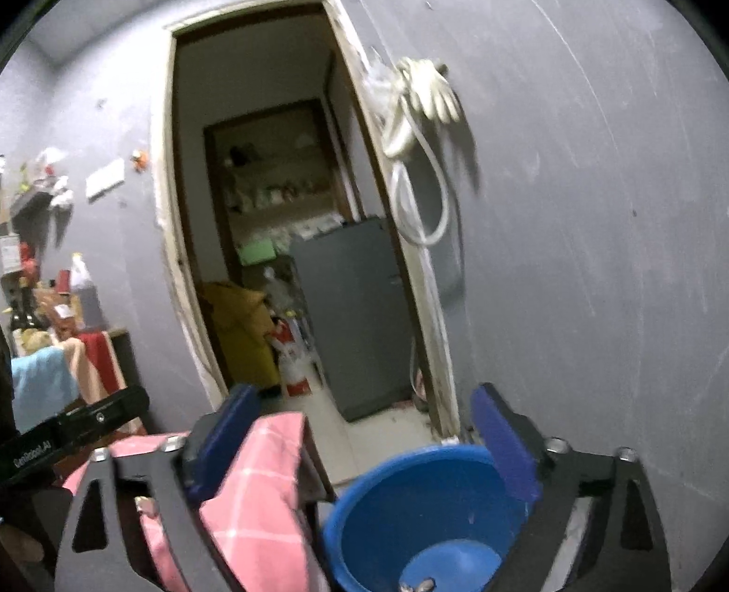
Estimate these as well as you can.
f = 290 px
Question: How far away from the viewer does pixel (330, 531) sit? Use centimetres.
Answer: 27.9cm

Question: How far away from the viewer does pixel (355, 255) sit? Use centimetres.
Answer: 120.0cm

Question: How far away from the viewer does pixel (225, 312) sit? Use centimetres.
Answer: 159.9cm

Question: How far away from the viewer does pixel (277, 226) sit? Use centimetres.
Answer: 199.0cm

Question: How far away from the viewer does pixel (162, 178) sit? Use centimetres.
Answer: 67.4cm

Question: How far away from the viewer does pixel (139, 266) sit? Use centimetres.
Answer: 67.3cm

